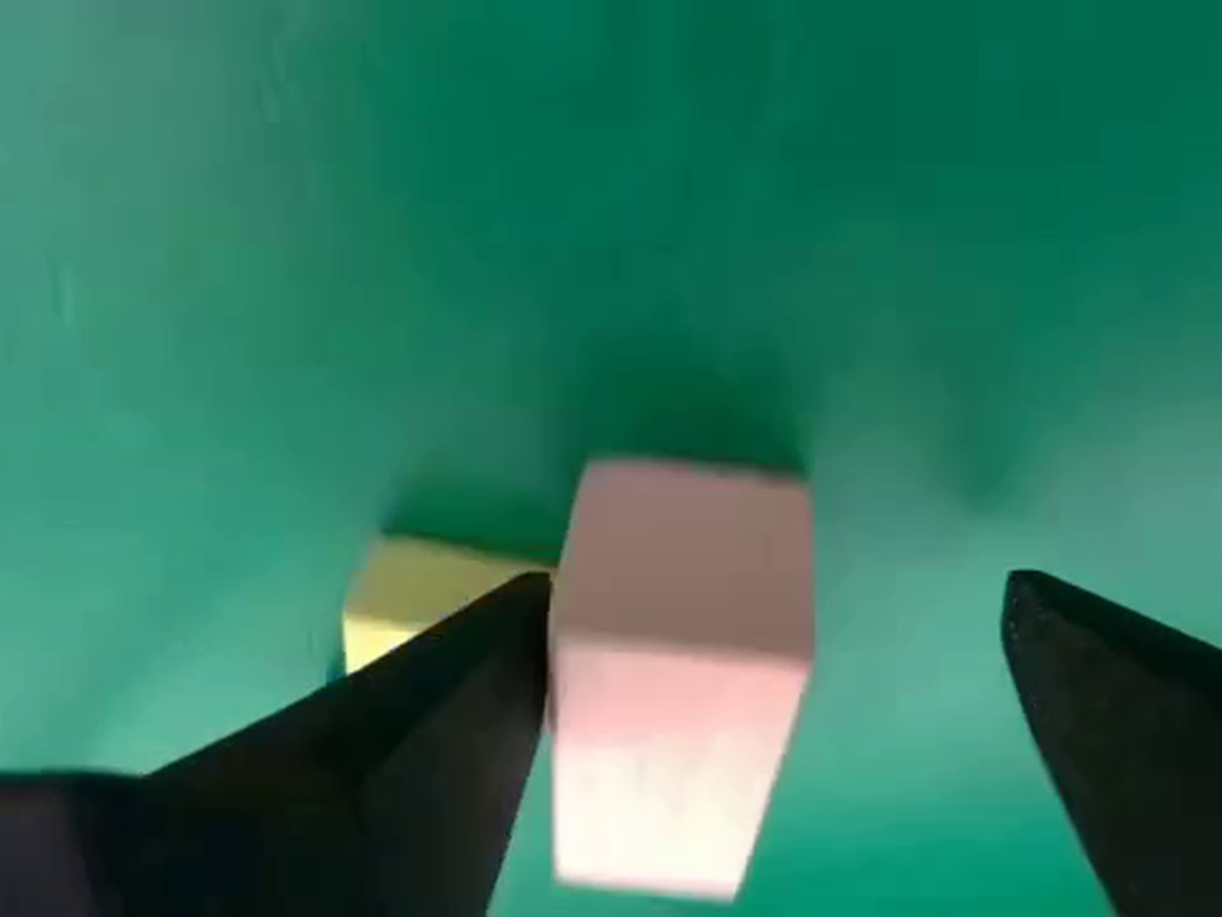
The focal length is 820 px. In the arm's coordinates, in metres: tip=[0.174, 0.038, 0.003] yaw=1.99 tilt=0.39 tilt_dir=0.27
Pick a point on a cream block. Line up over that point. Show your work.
Cream block: at (670, 673)
Spot straight below the gripper: (775, 598)
Gap right in the picture ≈ -0.012 m
Gap up in the picture ≈ 0.014 m (measured in the arm's xy plane; from this camera angle, the point appears below the landing spot)
Picture right, in the arm's axes = (cos(yaw), sin(yaw)) = (cos(1.99), sin(1.99)) = (-0.407, 0.913)
Picture up, in the arm's axes = (-sin(yaw), cos(yaw)) = (-0.913, -0.407)
Move = gap right × picture right + gap up × picture up = -0.012 × (-0.407, 0.913) + 0.014 × (-0.913, -0.407) = (-0.008, -0.017) m
New position = tip + move = (0.174, 0.038) + (-0.008, -0.017) = (0.166, 0.021) m
Length of the move = √((-0.008)² + (-0.017)²) = 0.019 m
Lined up before the move (within 0.02 m)? 0.019 < 0.02, so yes
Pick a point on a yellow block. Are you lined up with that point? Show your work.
Yellow block: at (421, 597)
Spot straight below the gripper: (775, 598)
Gap right in the picture ≈ -0.048 m
Gap up in the picture ≈ -0.003 m
Picture right, in the arm's axes = (cos(yaw), sin(yaw)) = (cos(1.99), sin(1.99)) = (-0.407, 0.913)
Picture up, in the arm's axes = (-sin(yaw), cos(yaw)) = (-0.913, -0.407)
Move = gap right × picture right + gap up × picture up = -0.048 × (-0.407, 0.913) + (-0.003) × (-0.913, -0.407) = (0.022, -0.043) m
New position = tip + move = (0.174, 0.038) + (0.022, -0.043) = (0.196, -0.005) m
Length of the move = √(0.022² + (-0.043)²) = 0.048 m
Lined up (within 0.02 m)? 0.048 ≥ 0.02, so no
